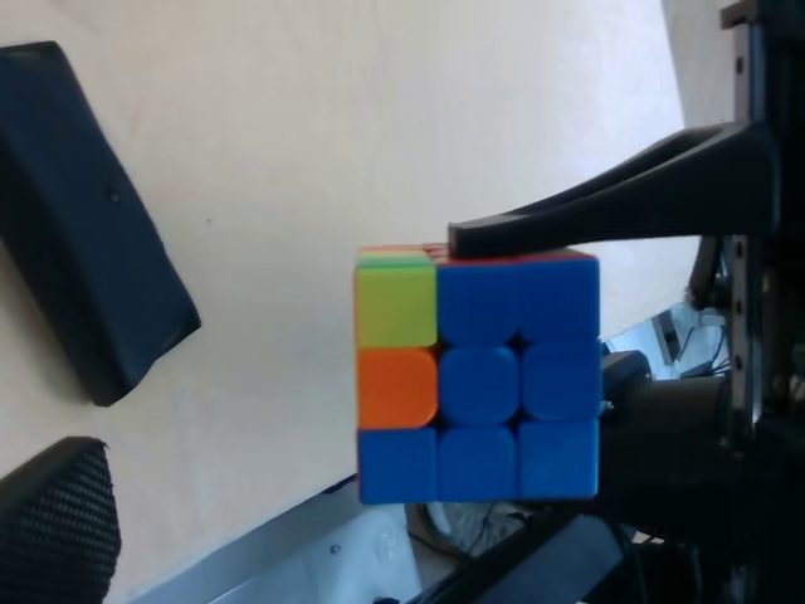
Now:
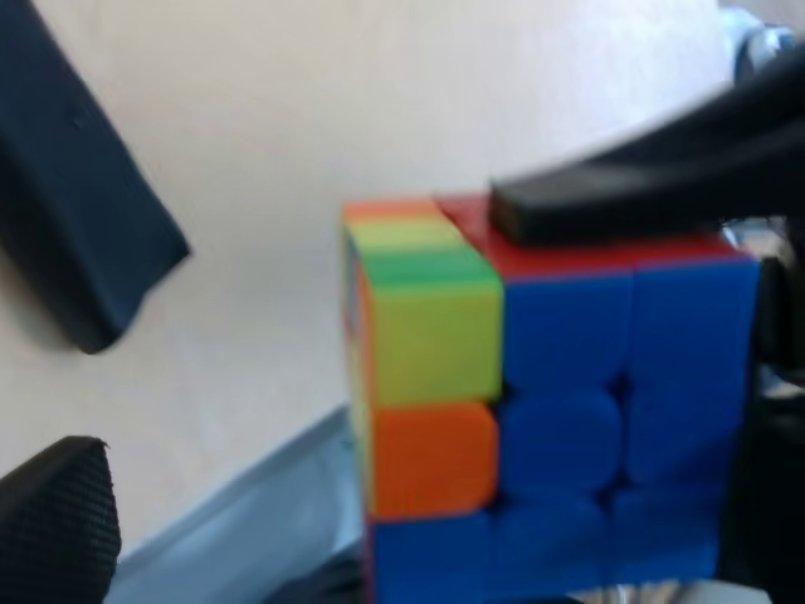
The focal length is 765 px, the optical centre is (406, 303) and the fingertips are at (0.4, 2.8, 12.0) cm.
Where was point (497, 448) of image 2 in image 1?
[437, 383]
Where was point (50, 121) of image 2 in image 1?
[93, 195]
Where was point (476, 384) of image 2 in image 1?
[421, 335]
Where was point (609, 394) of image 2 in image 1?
[510, 348]
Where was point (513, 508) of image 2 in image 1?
[452, 430]
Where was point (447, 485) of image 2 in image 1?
[403, 410]
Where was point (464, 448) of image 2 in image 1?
[417, 381]
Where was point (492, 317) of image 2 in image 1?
[429, 289]
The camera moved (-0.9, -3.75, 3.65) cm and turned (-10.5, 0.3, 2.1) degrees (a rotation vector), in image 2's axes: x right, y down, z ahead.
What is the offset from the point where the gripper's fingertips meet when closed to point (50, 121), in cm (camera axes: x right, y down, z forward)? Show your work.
Same point in image 1: (93, 195)
Lens distortion: small
Without the rotation = (93, 195) rotated by (10.5, -0.3, -2.1) degrees = (68, 59)
Disparity in y = 59 − 121 = -62 px
Pixels from centre = 59 − 303 = -244 px
Depth = (focal length × move down − pixels from centre × move ahead) / disparity = (765 × (-3.75) − (-244) × 3.65) / (-62) = (-2868.75 − (-890.6)) / (-62) = -1978.15 / (-62) = 31.9 cm
Right of the camera ≈ -14.6 cm
Down from the camera ≈ -7.5 cm
From the fingertips = (right, down, depth) − fingertips = (-14.6, -7.5, 31.9) − (0.4, 2.8, 12.0) = (-15.0, -10.3, 19.9) cm
Would the fingertips close on that exact spot? no
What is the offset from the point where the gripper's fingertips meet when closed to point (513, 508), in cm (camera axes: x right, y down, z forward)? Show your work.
Same point in image 1: (452, 430)
Lens distortion: small
Without the rotation = (452, 430) rotated by (10.5, -0.3, -2.1) degrees = (449, 287)
Disparity in y = 287 − 508 = -221 px
Pixels from centre = 287 − 303 = -16 px
Depth = (focal length × move down − pixels from centre × move ahead) / disparity = (765 × (-3.75) − (-16) × 3.65) / (-221) = (-2868.75 − (-58.4)) / (-221) = -2810.35 / (-221) = 12.7 cm
Right of the camera = (x − centre x) × depth / focal length = (513 − 406) × 12.7 / 765 = 1.8 cm
Down from the camera = (y − centre y) × depth / focal length = (508 − 303) × 12.7 / 765 = 3.4 cm
From the fingertips = (right, down, depth) − fingertips = (1.8, 3.4, 12.7) − (0.4, 2.8, 12.0) = (1.4, 0.6, 0.7) cm
Would the fingertips close on that exact spot? yes
